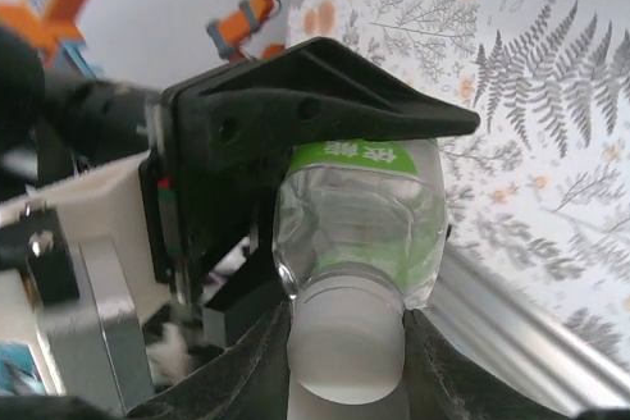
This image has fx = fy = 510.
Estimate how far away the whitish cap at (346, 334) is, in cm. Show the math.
Physical size ~ 3.4 cm
Edges: (346, 275), (346, 403)
Apparent size = 403 - 275 = 128 px
Depth = focal length * physical size / apparent size = 510 * 3.4 / 128 = 13.5 cm
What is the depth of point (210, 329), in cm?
19.1
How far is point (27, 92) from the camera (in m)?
0.18
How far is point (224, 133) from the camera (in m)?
0.15
